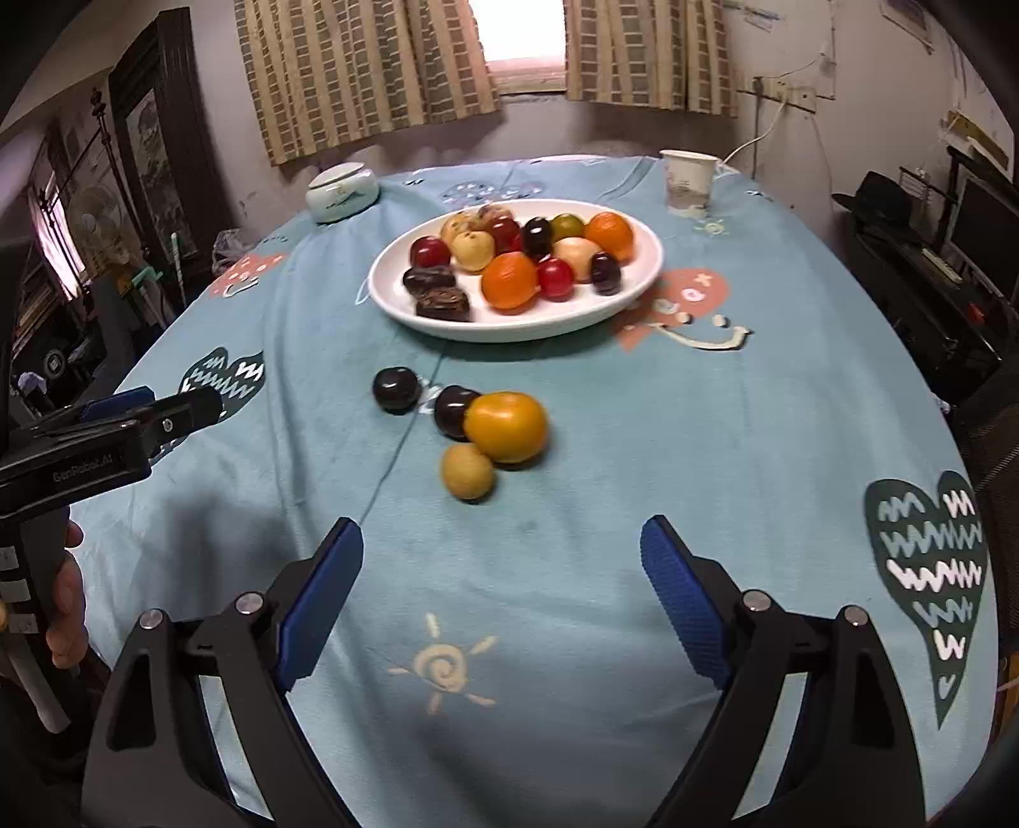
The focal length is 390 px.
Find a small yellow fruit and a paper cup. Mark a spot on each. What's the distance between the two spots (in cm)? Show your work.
Small yellow fruit: at (467, 472), depth ≈ 18.4 cm
Paper cup: at (686, 179), depth ≈ 36.7 cm
Gap in the image plane ≈ 38.7 cm
Depth gap = 36.7 − 18.4 = 18.3 cm
Straight-line distance = √(gap in the image plane² + depth gap²) = √(38.7² + 18.3²) = 42.8 cm
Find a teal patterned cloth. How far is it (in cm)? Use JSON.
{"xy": [733, 446], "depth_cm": 19.0}
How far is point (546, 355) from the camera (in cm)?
25.9
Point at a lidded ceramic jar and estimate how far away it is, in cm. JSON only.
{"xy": [341, 191], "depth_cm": 54.1}
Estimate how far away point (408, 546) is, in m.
0.18
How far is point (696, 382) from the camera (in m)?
0.23
